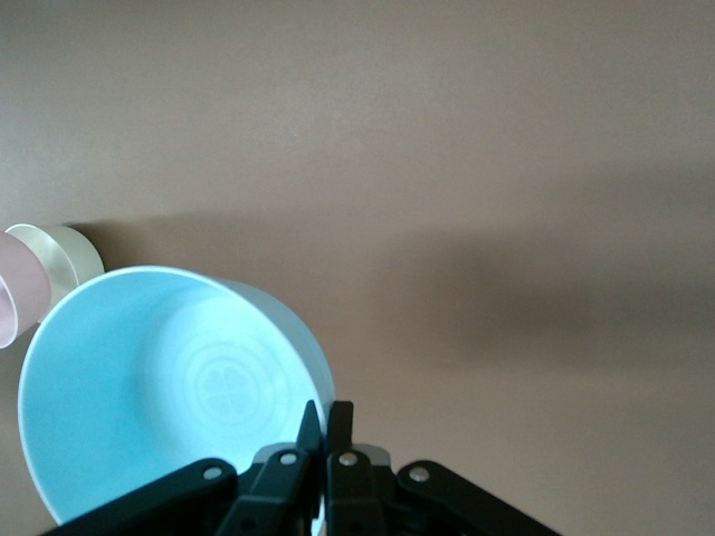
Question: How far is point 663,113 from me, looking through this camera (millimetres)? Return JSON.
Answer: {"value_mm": 295}

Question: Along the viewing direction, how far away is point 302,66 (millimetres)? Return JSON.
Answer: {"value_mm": 363}

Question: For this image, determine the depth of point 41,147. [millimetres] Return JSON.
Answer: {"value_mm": 476}

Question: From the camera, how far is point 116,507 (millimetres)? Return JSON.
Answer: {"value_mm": 97}

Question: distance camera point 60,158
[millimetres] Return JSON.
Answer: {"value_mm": 472}

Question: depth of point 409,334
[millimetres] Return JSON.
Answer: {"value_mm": 403}

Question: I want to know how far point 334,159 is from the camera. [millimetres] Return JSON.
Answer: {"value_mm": 377}

